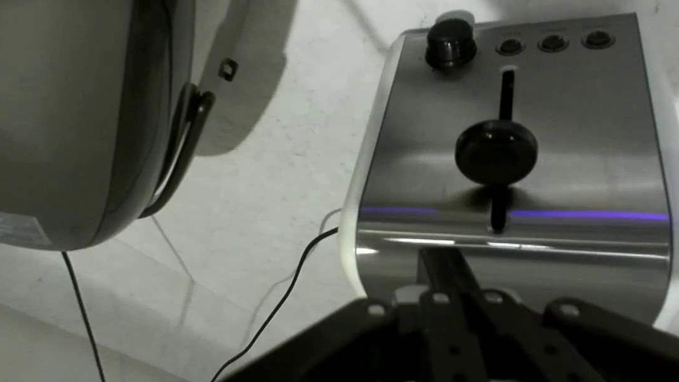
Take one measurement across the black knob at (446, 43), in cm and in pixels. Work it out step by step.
Real span ~ 2.5 cm
Opposite edges: (428, 46), (473, 40)
Apparent span = sqrt((473 - 428)**2 + (46 - 40)**2) = 45 px
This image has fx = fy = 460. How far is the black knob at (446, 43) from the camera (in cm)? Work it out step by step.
Distance = focal length * real span / apparent span = 460 * 2.5 / 45 = 25.6 cm
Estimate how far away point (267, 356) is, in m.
0.101
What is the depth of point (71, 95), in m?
0.166
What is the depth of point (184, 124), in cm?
25.2
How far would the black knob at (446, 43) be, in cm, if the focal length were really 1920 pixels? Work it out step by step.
Distance = focal length * real span / apparent span = 1920 * 2.5 / 45 = 106.7 cm
